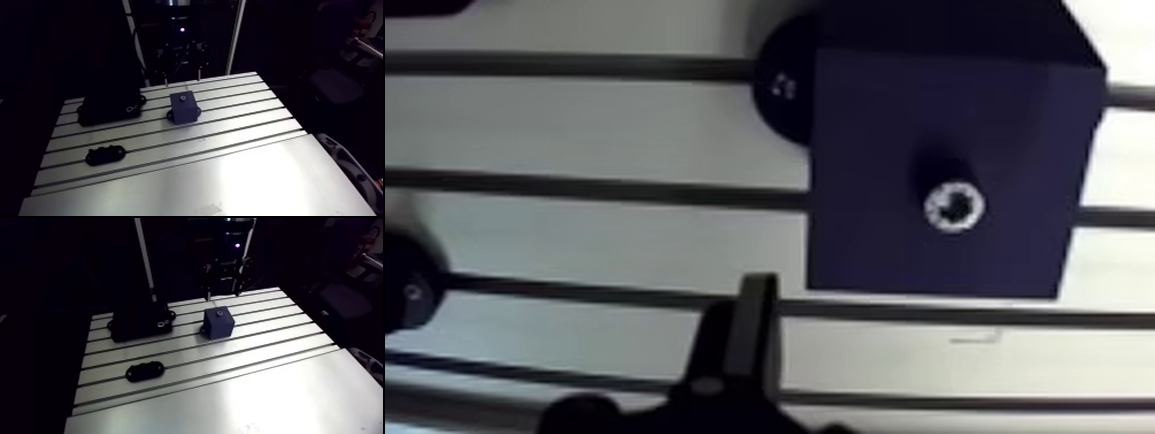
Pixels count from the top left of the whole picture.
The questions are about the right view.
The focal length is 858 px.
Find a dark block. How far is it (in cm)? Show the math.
Location: (891, 59)
Edge pixels: (816, 129), (1089, 145)
Apparent size = √((1089 - 816)² + (145 - 129)²) = 273 px
Actual size ≈ 7.2 cm
Distance from the camera = focal length · actual size / apparent size = 858 · 7.2 / 273 = 22.6 cm
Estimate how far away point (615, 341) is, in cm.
35.1
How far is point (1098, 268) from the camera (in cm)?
32.6
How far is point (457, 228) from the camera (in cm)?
32.3
